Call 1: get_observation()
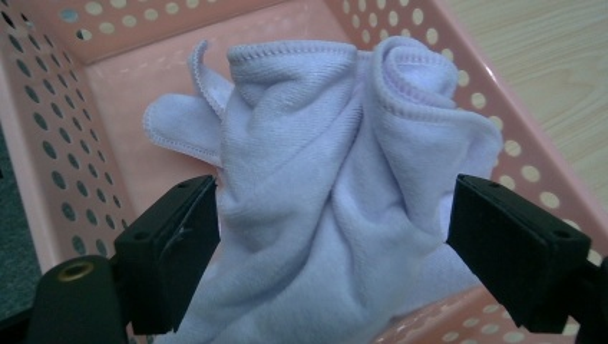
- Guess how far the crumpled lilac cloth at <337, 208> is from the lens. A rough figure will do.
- 13 cm
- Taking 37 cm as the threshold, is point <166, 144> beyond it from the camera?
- No
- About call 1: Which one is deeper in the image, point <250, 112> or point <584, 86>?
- Point <584, 86>
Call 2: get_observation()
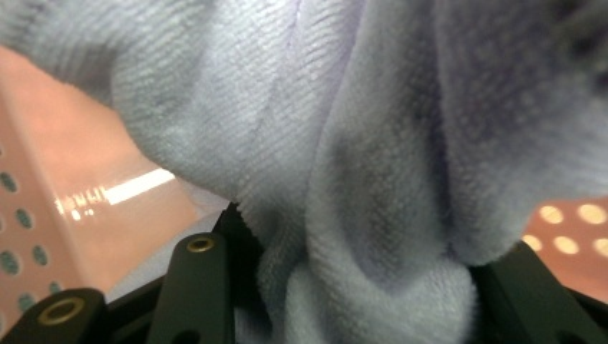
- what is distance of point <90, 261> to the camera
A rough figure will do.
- 14 cm
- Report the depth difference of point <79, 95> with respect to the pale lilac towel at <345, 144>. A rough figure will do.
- 9 cm
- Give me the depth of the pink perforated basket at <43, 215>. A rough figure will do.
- 13 cm
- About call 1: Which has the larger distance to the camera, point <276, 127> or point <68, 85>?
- Point <68, 85>
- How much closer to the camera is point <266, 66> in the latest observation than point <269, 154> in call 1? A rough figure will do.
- 7 cm
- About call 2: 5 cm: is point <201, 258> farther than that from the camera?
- Yes
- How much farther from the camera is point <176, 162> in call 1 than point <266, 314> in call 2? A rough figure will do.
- 13 cm
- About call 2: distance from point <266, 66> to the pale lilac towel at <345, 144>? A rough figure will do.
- 2 cm
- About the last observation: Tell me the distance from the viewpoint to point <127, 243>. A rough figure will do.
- 15 cm
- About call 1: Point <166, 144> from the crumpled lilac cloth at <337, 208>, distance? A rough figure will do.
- 12 cm
